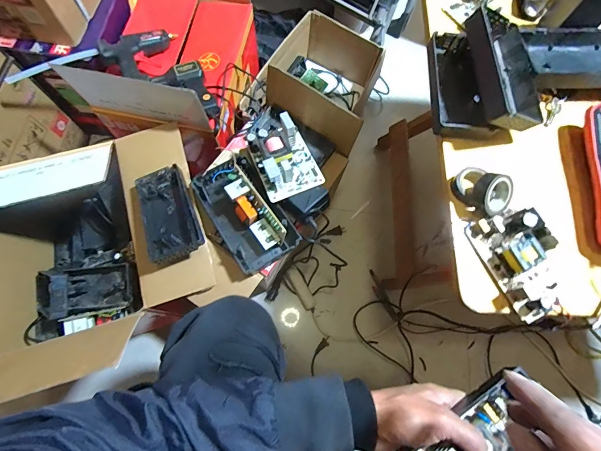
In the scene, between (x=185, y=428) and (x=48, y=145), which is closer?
(x=185, y=428)

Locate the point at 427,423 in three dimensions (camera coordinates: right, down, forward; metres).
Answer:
(0.120, 0.186, 0.314)

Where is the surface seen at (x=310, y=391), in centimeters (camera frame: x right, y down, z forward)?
(1.1, 17.1, 34.4)

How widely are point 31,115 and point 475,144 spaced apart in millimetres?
962

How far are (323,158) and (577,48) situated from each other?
437mm

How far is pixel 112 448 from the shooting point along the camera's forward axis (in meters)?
0.259

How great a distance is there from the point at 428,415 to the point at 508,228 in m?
0.236

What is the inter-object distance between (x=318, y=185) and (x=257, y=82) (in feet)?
1.352

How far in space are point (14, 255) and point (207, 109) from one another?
51.2 cm

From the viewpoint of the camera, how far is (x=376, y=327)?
2.911 ft

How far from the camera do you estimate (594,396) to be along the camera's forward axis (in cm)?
86.2

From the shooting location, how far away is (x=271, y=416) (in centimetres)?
31.7

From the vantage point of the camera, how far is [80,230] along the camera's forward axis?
33.47 inches

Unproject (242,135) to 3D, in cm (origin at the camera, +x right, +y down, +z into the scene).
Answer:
(-12.6, -19.5, 72.5)

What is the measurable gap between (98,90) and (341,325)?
78.7 cm

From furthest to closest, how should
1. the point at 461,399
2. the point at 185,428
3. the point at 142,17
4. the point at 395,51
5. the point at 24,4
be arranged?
the point at 395,51 → the point at 142,17 → the point at 24,4 → the point at 461,399 → the point at 185,428

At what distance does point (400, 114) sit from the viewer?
1.109m

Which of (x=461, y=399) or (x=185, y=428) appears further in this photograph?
(x=461, y=399)

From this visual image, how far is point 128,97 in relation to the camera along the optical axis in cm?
70.0

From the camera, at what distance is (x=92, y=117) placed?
3.060ft

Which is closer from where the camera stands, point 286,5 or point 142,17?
point 142,17

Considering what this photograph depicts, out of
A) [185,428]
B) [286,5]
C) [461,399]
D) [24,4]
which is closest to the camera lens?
[185,428]

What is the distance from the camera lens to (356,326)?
2.941 feet
